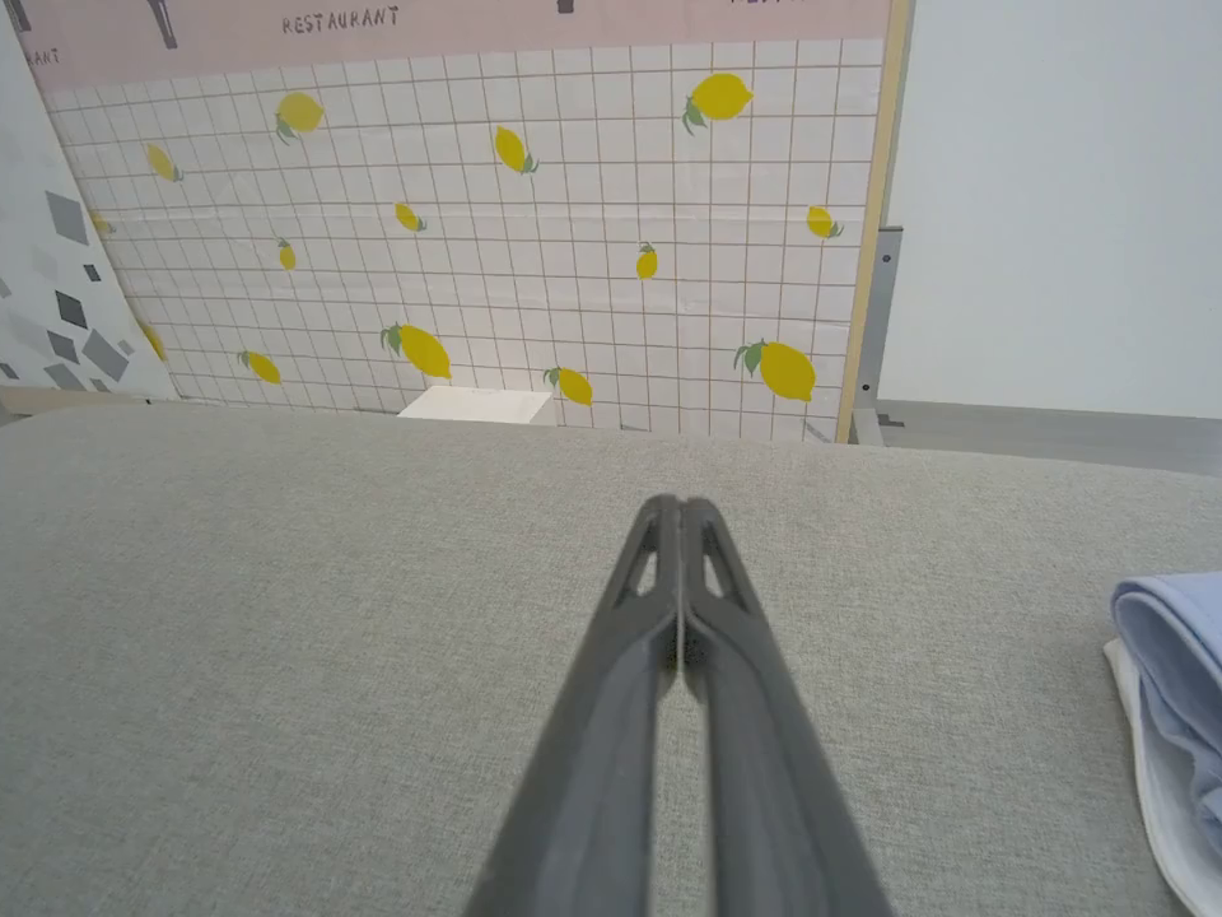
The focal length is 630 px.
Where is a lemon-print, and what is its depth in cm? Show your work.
Position in the image: (789, 373)
Edge pixels: (738, 348), (812, 385)
Apparent size = √((812 - 738)² + (385 - 348)²) = 83 px
True size ≈ 12.3 cm
Distance from the camera = focal length × true size / apparent size = 630 × 12.3 / 83 = 93.4 cm
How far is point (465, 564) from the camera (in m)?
0.34
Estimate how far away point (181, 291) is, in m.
1.10
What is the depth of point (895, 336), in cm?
103.7
